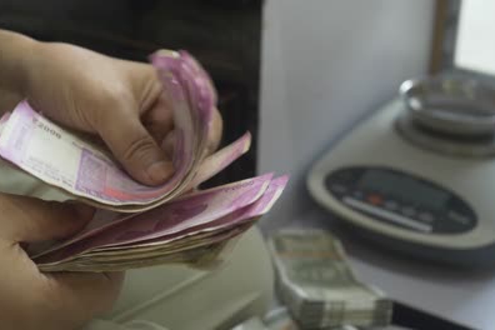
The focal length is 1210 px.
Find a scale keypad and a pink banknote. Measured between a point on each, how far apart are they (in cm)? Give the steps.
Scale keypad: pixel (400, 200), depth ≈ 94.7 cm
Pink banknote: pixel (168, 216), depth ≈ 64.6 cm
Offset across the image ≈ 16.3 cm
Depth offset = 94.7 − 64.6 = 30.1 cm
Straight-line distance = √(offset across the image² + depth offset²) = √(16.3² + 30.1²) = 34.2 cm
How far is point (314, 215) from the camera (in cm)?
101.6
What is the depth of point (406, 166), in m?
0.98
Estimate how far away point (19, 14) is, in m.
0.92
